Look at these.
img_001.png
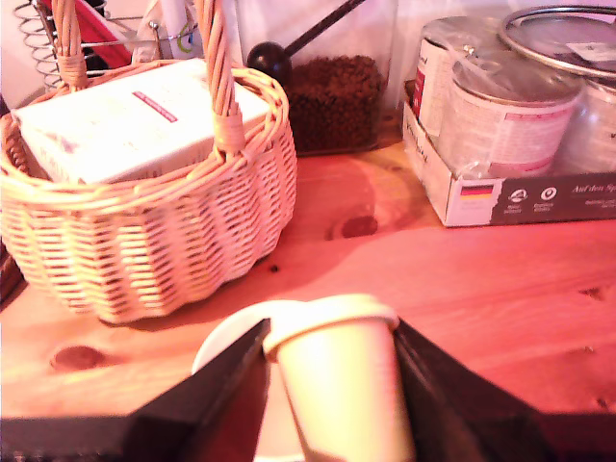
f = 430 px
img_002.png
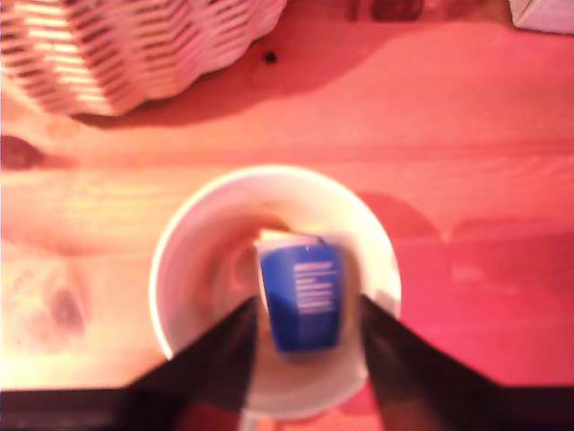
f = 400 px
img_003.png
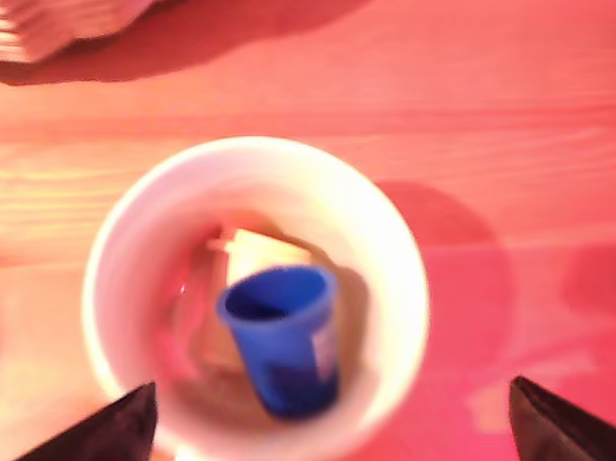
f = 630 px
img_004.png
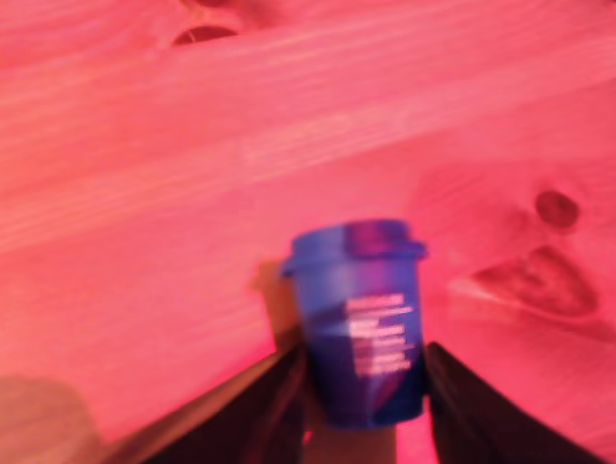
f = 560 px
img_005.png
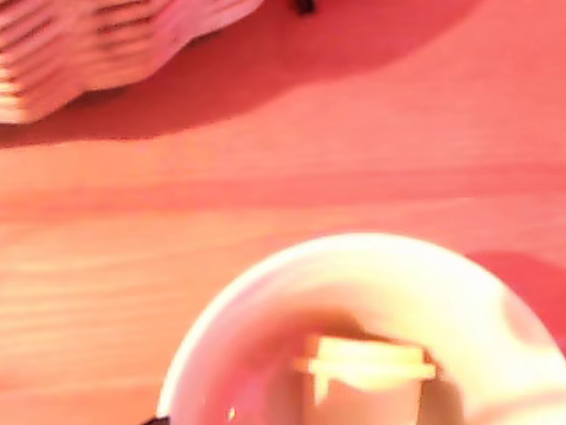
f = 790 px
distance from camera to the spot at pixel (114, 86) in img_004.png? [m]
about 0.159 m
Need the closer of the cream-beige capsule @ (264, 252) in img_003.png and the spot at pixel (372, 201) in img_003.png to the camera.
the spot at pixel (372, 201) in img_003.png
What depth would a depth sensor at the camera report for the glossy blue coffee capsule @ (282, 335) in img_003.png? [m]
about 0.169 m
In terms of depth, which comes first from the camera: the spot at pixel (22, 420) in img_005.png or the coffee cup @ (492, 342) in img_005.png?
the coffee cup @ (492, 342) in img_005.png
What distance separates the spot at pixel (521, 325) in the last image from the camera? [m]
about 0.155 m
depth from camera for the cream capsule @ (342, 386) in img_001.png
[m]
about 0.096 m
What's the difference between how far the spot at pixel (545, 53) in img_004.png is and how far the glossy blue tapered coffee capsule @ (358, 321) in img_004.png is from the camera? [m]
about 0.082 m
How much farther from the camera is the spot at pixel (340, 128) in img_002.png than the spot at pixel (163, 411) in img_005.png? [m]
0.095 m
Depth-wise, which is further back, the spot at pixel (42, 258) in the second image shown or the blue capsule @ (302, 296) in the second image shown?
the spot at pixel (42, 258) in the second image shown
